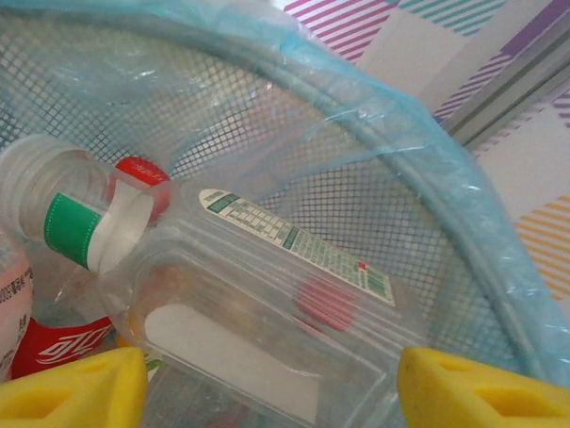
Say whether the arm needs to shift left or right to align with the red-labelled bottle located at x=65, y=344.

left

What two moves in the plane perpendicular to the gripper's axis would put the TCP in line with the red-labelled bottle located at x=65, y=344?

left 10.6cm, down 6.6cm

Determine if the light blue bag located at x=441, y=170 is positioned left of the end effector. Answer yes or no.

no

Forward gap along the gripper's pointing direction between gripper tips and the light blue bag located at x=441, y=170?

7.0cm

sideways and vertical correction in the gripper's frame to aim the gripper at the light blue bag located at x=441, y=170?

right 6.5cm, up 3.0cm

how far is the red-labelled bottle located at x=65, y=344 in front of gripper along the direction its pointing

7.6cm

